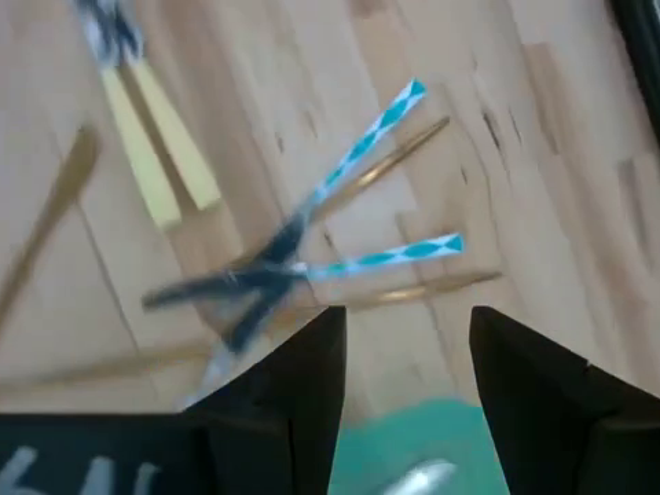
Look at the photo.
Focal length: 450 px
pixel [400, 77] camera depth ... 34.4 centimeters.
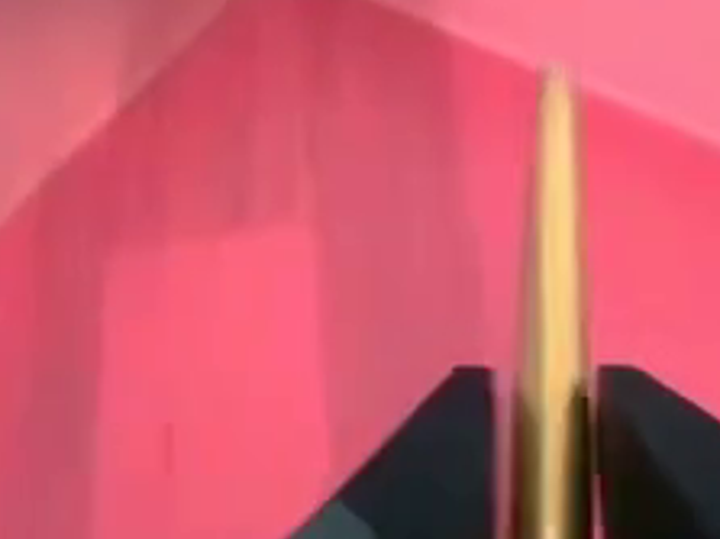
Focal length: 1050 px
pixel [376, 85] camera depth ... 25.0 centimeters.
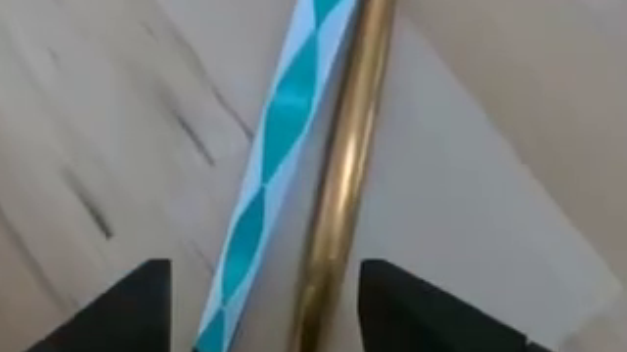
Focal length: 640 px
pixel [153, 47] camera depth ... 14.4 centimeters.
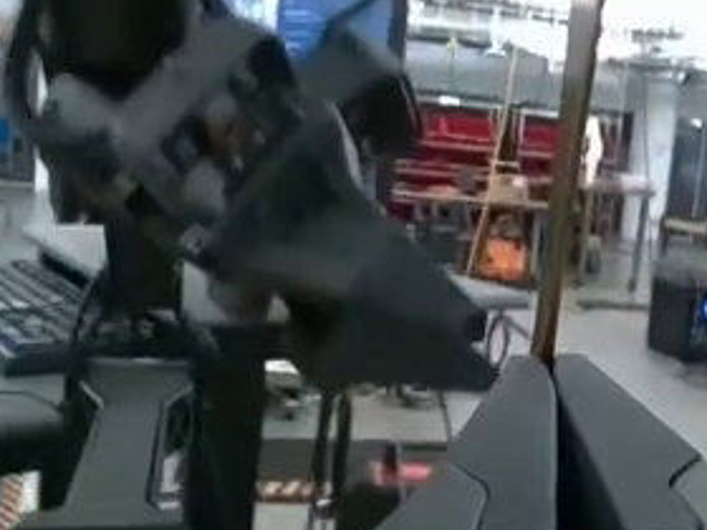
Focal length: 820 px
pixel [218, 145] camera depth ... 32.6 centimeters.
